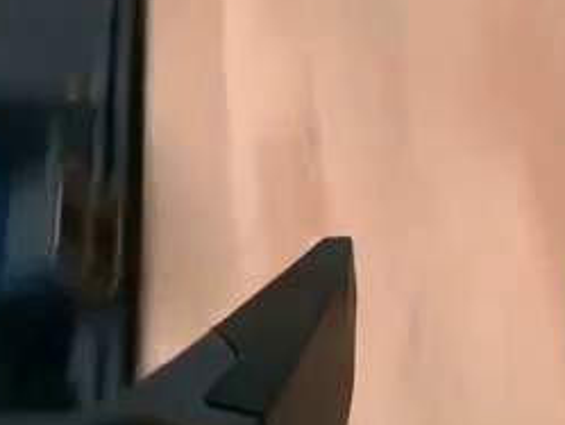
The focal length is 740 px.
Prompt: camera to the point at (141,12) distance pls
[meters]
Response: 0.471 m

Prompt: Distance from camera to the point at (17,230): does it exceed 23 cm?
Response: Yes

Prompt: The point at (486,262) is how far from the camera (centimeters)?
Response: 32.5 cm

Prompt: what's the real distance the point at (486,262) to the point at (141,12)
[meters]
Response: 0.273 m

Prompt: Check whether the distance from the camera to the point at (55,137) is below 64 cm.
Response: Yes

